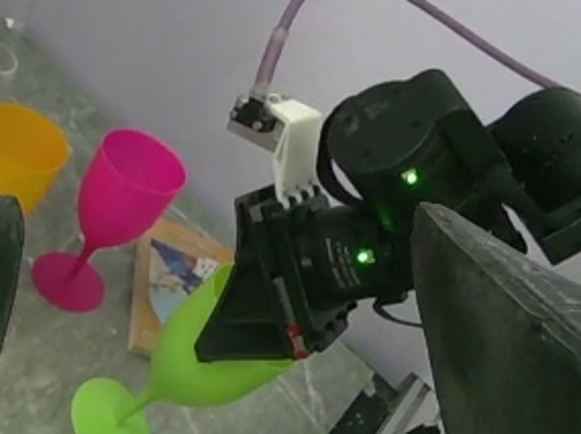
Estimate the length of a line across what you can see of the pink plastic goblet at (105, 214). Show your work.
Real size ≈ 18.4 cm
Edges: (47, 297), (158, 141)
Apparent size = sqrt((158 - 47)^2 + (297 - 141)^2) = 191 px
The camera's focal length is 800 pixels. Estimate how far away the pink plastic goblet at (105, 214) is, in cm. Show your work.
Depth = focal length * real size / apparent size = 800 * 18.4 / 191 = 77.1 cm
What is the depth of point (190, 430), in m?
0.71
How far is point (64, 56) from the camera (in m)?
1.13
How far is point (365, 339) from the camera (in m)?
0.95
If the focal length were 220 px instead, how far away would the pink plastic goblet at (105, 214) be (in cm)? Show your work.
Depth = focal length * real size / apparent size = 220 * 18.4 / 191 = 21.2 cm
